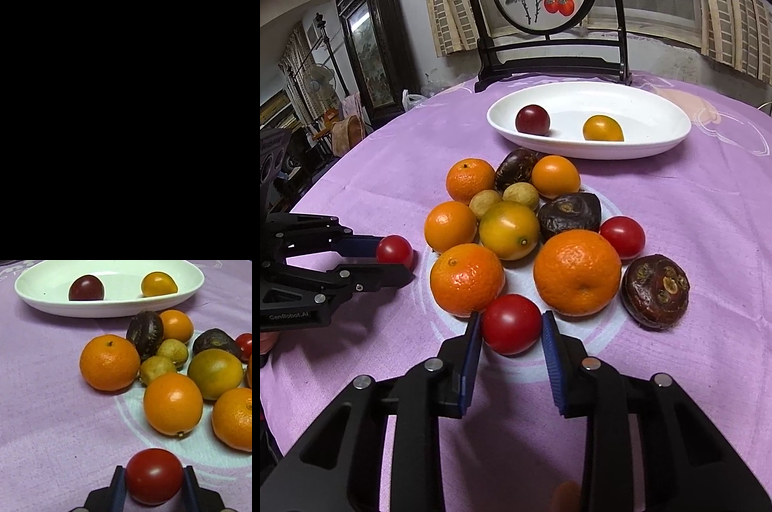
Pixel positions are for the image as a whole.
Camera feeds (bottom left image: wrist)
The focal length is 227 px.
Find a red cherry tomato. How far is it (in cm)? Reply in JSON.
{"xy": [154, 476], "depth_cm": 10.4}
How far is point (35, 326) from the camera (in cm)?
20.4
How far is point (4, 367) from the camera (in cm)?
16.6
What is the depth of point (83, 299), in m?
0.197
